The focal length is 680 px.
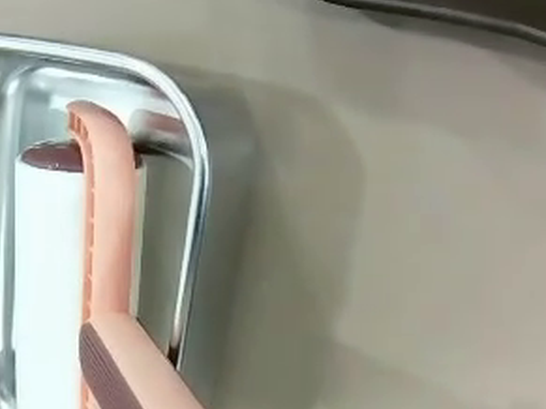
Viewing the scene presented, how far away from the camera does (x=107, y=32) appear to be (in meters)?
0.24

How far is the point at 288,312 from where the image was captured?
0.23 meters

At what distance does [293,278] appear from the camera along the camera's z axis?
0.740 feet

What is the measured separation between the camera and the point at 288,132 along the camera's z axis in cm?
21.8

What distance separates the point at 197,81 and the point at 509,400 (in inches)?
5.75

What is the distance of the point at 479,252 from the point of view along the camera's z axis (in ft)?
0.66

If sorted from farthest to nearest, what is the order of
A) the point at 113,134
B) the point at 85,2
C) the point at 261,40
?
the point at 85,2, the point at 261,40, the point at 113,134

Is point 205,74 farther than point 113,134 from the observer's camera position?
Yes

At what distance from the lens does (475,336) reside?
205 mm

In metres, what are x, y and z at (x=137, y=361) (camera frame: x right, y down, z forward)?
(-0.034, 0.040, 0.170)

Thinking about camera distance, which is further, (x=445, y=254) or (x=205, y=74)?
(x=205, y=74)

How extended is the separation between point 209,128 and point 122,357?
0.09 meters

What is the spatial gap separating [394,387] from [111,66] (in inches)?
5.30

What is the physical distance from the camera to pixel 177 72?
0.23 m

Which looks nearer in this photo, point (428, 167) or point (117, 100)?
point (428, 167)

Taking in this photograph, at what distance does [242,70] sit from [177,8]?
0.108 ft

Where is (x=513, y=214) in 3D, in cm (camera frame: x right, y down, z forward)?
(7.2, 0.2, 19.5)

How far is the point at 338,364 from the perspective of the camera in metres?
0.22

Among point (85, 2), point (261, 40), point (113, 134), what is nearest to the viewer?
point (113, 134)

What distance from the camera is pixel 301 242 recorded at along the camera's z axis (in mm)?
223

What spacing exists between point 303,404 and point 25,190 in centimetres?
12.0

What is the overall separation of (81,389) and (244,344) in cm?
6.0

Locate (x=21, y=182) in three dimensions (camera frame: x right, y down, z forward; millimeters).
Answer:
(-80, -8, 208)
